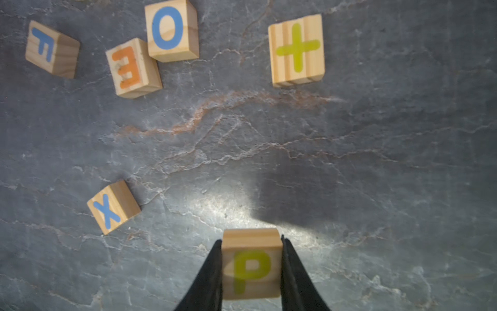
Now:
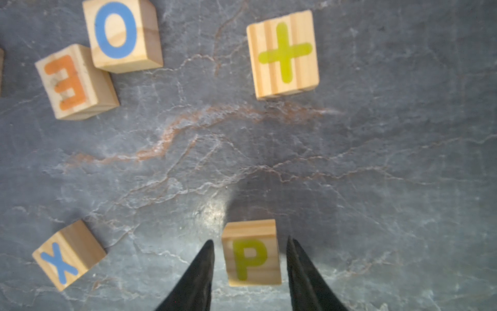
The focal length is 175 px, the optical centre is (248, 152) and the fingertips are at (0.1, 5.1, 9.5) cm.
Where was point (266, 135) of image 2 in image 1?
[279, 117]
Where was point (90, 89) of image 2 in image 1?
[144, 72]
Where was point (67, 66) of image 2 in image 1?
[128, 54]
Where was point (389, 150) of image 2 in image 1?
[386, 135]
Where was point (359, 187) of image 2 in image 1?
[357, 167]
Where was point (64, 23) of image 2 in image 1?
[126, 22]
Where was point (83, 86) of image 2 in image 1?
[139, 70]
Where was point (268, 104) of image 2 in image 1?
[282, 91]
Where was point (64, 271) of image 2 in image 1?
[109, 218]
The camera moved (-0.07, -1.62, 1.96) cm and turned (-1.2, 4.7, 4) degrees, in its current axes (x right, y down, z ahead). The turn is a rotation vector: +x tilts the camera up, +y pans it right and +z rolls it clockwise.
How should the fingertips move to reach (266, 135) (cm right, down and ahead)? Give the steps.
In image 1: (279, 117)
Lens distortion: small, but non-square pixels can throw off triangulation
Depth ≈ 9.8 cm
Right of the camera = (x - centre x) * depth / focal length = (266 - 248) * 9.8 / 175 = 1.0 cm
Down from the camera = (y - centre y) * depth / focal length = (135 - 152) * 9.8 / 175 = -1.0 cm
Offset = (right, down, depth) - fingertips = (1.0, -1.0, 9.8) - (0.1, 5.1, 9.5) = (0.9, -6.1, 0.3) cm
Between the fingers? no
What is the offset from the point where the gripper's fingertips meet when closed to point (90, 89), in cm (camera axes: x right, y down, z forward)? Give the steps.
In image 1: (144, 72)
Lens distortion: small
Corrected for the turn = (144, 72) rotated by (1.2, -4.7, -4) degrees = (116, 71)
Parallax in x = 116 - 90 = 26 px
Pixels from centre = 116 - 248 = -132 px
Depth = (focal length * move right - pixels from centre * move ahead) / parallax = (175 * (-0.07) - (-132) * 1.96) / 26 = (-12.25 - (-258.72)) / 26 = 246.47 / 26 = 9.5 cm
Right of the camera ≈ -8.7 cm
Down from the camera ≈ -3.2 cm
Offset = (right, down, depth) - fingertips = (-8.7, -3.2, 9.5) - (0.1, 5.1, 9.5) = (-8.8, -8.3, 0.0) cm
Between the fingers? no
